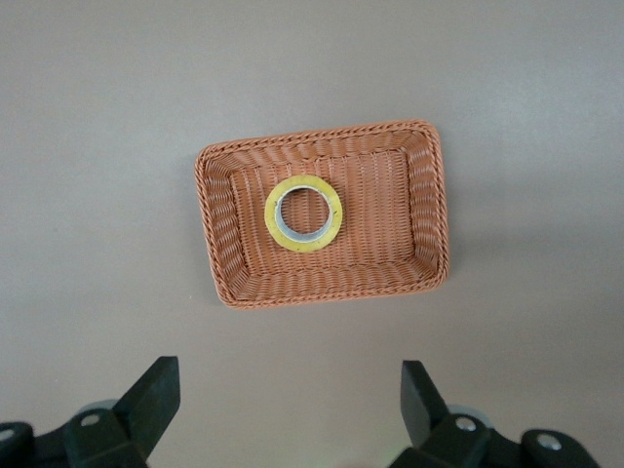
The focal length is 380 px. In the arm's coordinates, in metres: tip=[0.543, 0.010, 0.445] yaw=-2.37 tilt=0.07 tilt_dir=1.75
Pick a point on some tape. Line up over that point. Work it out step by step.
Tape: at (291, 239)
Going straight down, the gripper lands at: (319, 241)
Error right in the image ≈ -0.041 m
Error up in the image ≈ 0.002 m
Image right, in the arm's axes = (cos(yaw), sin(yaw)) = (cos(-2.37), sin(-2.37)) = (-0.717, -0.697)
Image up, in the arm's axes = (-sin(yaw), cos(yaw)) = (0.697, -0.717)
Move = error right × image right + error up × image up = -0.041 × (-0.717, -0.697) + 0.002 × (0.697, -0.717) = (0.031, 0.027) m
Target = tip + move = (0.543, 0.010) + (0.031, 0.027) = (0.574, 0.037) m
Distance to move = √(0.031² + 0.027²) = 0.041 m
Lined up before the move (within 0.02 m)? 0.041 ≥ 0.02, so no
